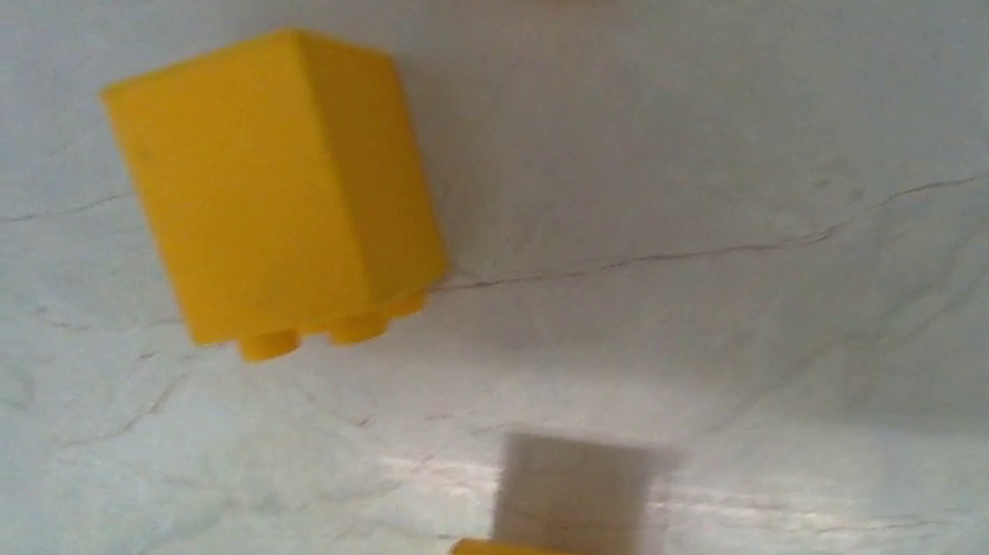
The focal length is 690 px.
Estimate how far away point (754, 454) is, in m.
0.125
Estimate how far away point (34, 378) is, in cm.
15.2
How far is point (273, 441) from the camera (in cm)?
14.5
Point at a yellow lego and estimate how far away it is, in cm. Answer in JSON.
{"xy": [271, 150], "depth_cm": 9.2}
